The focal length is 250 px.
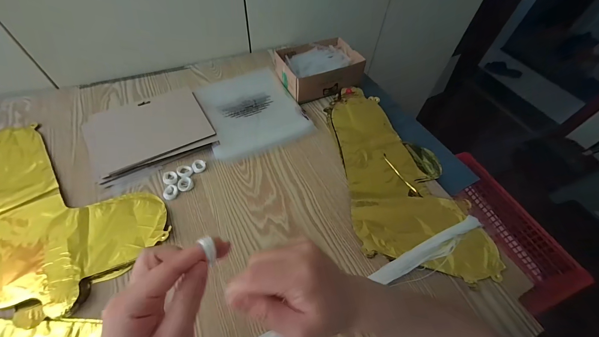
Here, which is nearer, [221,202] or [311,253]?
[311,253]

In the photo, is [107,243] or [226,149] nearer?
[107,243]

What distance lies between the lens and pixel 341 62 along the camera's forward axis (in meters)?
0.625

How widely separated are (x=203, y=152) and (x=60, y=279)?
0.897 ft

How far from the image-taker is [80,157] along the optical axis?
1.554 feet

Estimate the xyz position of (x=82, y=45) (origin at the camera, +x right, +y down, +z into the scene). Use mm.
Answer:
(-480, -272, 556)

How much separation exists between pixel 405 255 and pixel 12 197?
64.0cm

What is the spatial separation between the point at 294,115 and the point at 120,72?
17.63 inches

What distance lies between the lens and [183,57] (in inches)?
26.48

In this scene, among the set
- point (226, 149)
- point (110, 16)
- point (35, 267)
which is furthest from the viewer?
point (110, 16)

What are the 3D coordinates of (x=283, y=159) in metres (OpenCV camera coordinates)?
(-0.032, -0.017, 0.497)

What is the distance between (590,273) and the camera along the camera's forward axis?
0.671 m

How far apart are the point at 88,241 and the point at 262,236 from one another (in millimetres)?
260

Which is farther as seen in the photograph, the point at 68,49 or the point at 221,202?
the point at 68,49

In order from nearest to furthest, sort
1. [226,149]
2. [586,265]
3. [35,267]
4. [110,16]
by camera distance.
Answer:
[35,267] < [226,149] < [110,16] < [586,265]

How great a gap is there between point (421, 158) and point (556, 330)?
0.818m

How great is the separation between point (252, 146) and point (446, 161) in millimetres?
430

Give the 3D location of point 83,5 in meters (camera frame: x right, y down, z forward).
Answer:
(-0.449, -0.339, 0.523)

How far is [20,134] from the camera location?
1.620 ft

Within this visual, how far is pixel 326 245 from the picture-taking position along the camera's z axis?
0.399 meters

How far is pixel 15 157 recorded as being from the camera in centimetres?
45.9

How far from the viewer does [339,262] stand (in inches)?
15.26

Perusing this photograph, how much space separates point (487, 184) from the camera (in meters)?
0.897
